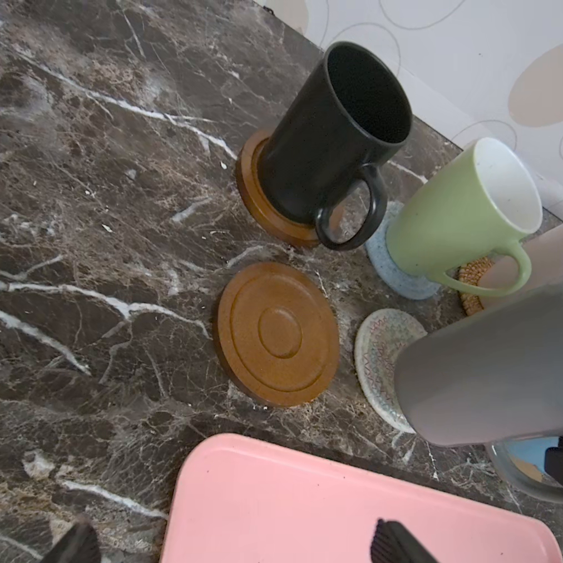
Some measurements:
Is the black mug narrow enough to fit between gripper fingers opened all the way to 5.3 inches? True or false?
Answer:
true
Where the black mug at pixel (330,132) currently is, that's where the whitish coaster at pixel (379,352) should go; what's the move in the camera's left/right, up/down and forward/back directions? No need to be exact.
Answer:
2 inches left, 6 inches up, 3 inches back
